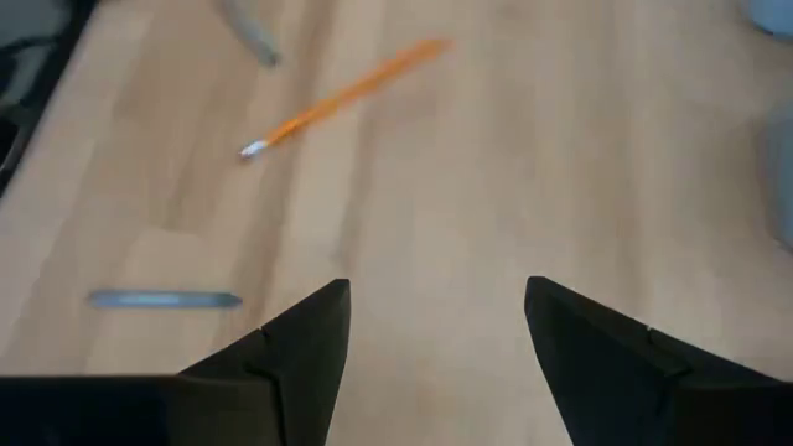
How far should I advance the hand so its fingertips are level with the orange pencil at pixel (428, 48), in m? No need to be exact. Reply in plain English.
Along where the gripper points, the separation between its tips and the orange pencil at pixel (428, 48) is 0.24m.
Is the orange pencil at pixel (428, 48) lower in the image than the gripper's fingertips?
No.
